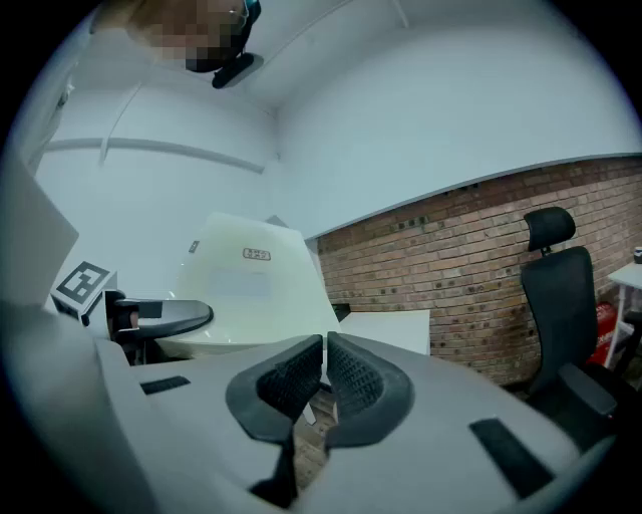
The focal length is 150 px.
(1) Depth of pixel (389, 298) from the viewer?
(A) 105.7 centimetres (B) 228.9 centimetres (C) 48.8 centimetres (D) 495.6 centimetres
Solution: (A) 105.7 centimetres
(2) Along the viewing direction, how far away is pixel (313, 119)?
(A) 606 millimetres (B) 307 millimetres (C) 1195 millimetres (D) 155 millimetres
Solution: (C) 1195 millimetres
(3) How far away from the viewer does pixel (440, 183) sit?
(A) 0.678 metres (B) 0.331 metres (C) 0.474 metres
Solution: (A) 0.678 metres
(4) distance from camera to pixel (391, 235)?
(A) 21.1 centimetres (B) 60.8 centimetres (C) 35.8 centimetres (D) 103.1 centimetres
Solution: (D) 103.1 centimetres
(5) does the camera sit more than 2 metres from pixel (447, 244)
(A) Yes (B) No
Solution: (B) No
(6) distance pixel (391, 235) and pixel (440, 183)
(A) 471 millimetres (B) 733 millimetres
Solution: (A) 471 millimetres
